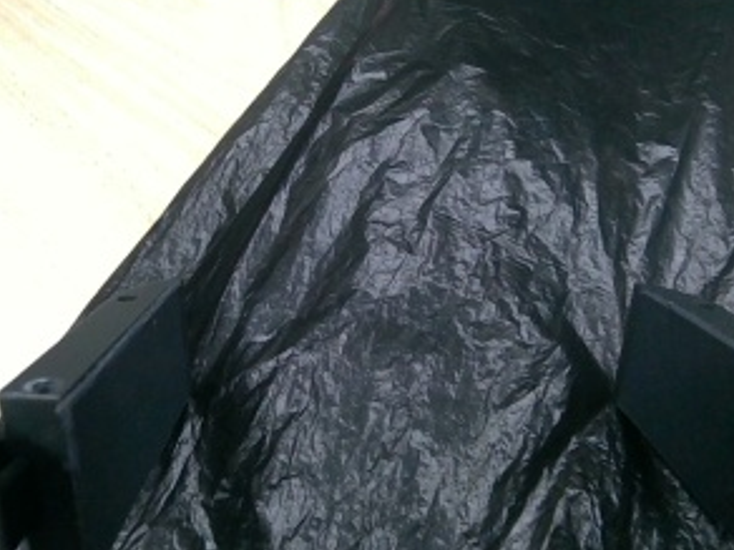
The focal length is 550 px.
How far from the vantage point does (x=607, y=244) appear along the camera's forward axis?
119 millimetres

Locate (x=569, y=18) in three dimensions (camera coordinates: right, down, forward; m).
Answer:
(0.057, -0.072, 0.154)

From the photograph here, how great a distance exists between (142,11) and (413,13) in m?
0.077

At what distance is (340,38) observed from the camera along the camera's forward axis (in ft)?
0.482

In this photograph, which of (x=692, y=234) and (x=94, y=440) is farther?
(x=692, y=234)

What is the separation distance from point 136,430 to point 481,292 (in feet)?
0.231

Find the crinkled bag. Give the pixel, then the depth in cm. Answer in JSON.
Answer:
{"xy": [471, 219], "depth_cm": 12.1}

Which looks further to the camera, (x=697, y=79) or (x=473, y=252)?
(x=697, y=79)

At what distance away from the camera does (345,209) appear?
0.122 metres

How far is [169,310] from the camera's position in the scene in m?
0.081

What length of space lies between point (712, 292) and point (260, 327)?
9.3 centimetres

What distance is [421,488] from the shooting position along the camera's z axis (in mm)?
96

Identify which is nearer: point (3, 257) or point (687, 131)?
point (3, 257)

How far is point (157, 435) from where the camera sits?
0.254 feet

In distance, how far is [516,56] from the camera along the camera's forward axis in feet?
0.479

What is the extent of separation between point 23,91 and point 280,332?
0.096 metres

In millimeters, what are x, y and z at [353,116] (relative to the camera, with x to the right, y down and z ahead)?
(-3, -39, 135)

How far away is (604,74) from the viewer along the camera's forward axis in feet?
0.472
